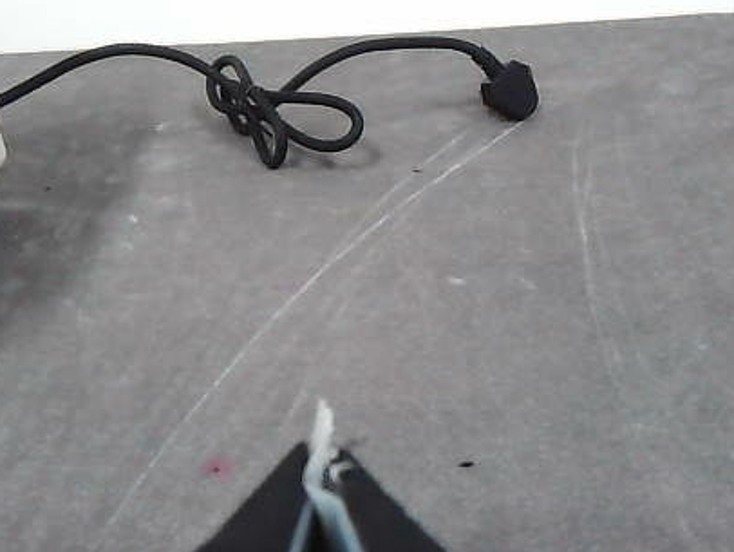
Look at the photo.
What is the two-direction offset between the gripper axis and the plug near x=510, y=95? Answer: Right 12.3 centimetres, up 0.8 centimetres.
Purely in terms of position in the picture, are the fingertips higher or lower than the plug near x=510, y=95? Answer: Lower.
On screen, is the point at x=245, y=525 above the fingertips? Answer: No.
